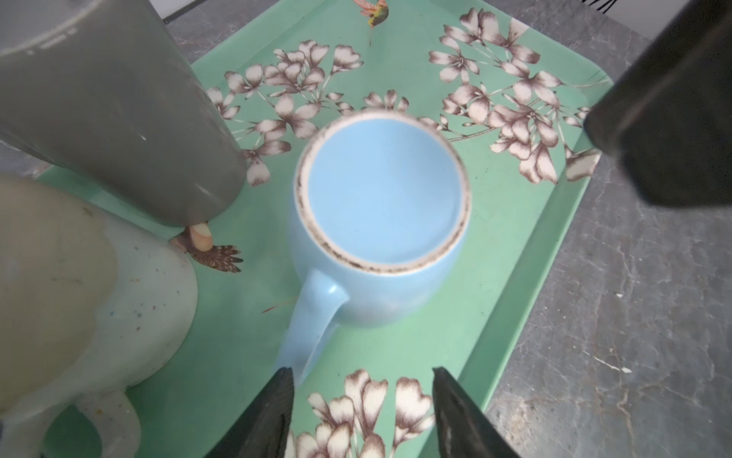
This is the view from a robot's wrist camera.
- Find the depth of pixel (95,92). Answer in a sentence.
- Pixel (95,92) sits about 3.7 in away.
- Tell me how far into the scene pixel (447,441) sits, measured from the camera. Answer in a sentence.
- It's 3.1 in away.
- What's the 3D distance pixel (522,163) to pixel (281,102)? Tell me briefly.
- About 8.3 in, straight-line.
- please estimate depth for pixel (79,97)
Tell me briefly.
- Looks like 3.6 in.
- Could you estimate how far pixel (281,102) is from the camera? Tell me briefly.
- Maybe 8.7 in.
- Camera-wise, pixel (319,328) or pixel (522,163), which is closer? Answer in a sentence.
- Pixel (319,328) sits closer.
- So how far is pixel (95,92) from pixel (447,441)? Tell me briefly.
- roughly 6.6 in
